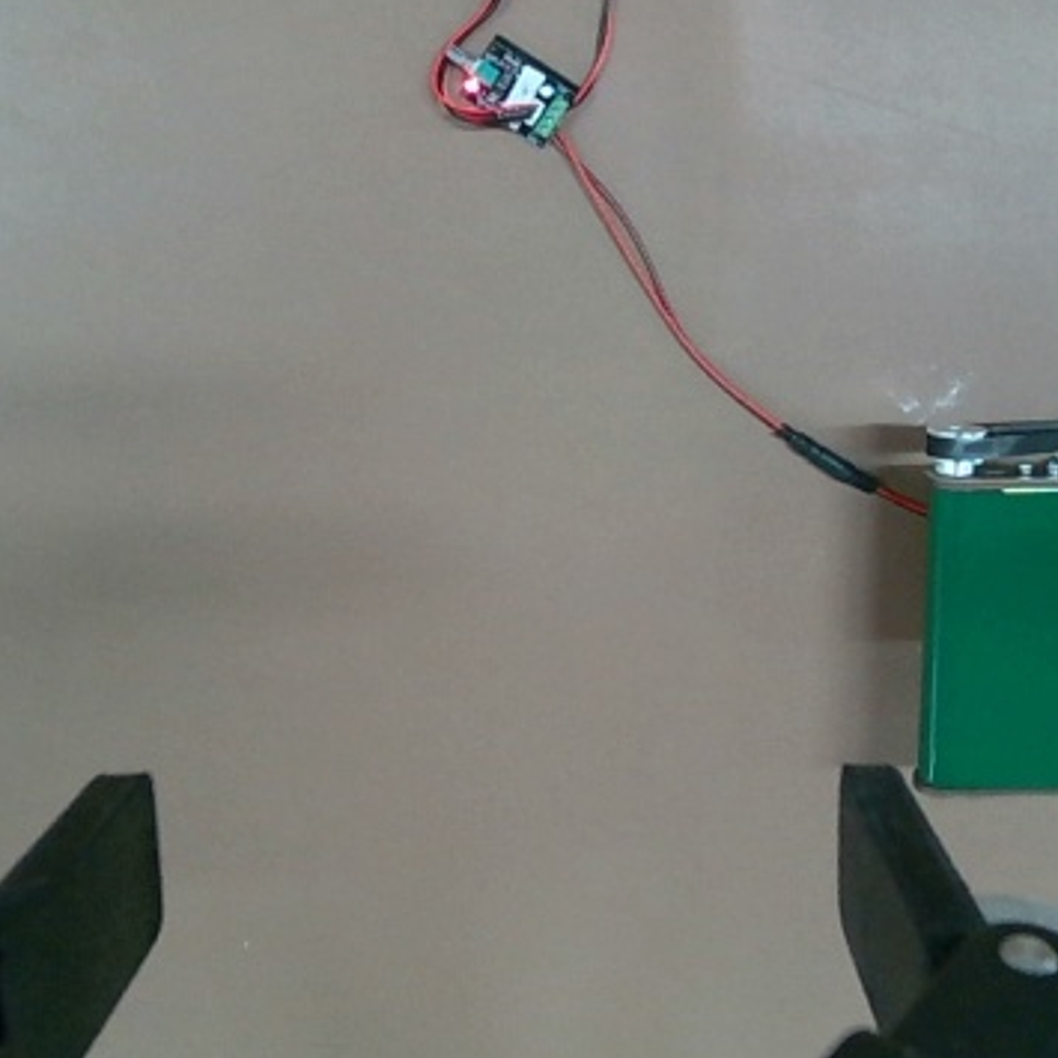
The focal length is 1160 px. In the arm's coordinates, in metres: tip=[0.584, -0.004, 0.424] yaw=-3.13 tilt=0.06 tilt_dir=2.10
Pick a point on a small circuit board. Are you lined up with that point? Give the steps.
Small circuit board: at (505, 78)
Going straight down, the gripper lands at: (534, 365)
Gap right in the image ~ -0.011 m
Gap up in the image ~ 0.142 m
Image right, in the arm's axes = (cos(yaw), sin(yaw)) = (cos(-3.13), sin(-3.13)) = (-1.000, -0.012)
Image up, in the arm's axes = (-sin(yaw), cos(yaw)) = (0.012, -1.000)
Move = gap right * image right + gap up * image up = -0.011 * (-1.000, -0.012) + 0.142 * (0.012, -1.000) = (0.013, -0.142) m
Goal = tip + move = (0.584, -0.004) + (0.013, -0.142) = (0.597, -0.146) m
Length of the move = sqrt(0.013**2 + (-0.142)**2) = 0.143 m
Lined up (within 0.02 m)? 0.143 >= 0.02, so no
